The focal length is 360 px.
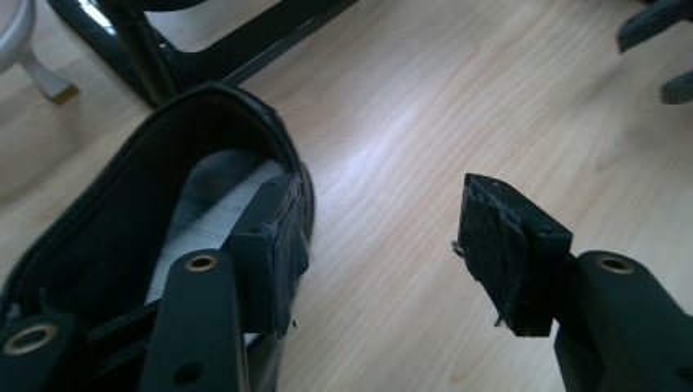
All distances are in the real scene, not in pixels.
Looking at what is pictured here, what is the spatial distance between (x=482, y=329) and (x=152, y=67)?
23.4 centimetres

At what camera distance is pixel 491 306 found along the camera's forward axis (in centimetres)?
21.2

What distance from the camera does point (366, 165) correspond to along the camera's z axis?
23.2 cm

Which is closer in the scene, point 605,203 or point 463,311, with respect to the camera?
point 463,311

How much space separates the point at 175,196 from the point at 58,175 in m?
0.069

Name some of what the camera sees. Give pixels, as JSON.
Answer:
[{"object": "black leather shoe", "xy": [123, 237]}]

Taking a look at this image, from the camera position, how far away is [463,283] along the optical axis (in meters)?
0.214

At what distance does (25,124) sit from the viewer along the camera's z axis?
0.683 feet

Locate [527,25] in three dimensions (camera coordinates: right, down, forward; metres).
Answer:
(0.156, -0.145, 0.300)

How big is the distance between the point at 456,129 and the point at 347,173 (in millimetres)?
88

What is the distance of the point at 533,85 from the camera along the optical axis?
0.911 ft

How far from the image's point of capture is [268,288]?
0.075 m

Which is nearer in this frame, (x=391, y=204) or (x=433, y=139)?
(x=391, y=204)

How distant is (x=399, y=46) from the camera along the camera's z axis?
0.271 m

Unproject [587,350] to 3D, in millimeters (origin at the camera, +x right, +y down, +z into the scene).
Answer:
(44, 28, 63)

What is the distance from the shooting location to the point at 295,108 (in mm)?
239

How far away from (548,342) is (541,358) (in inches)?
0.42

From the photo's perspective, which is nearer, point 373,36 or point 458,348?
point 458,348
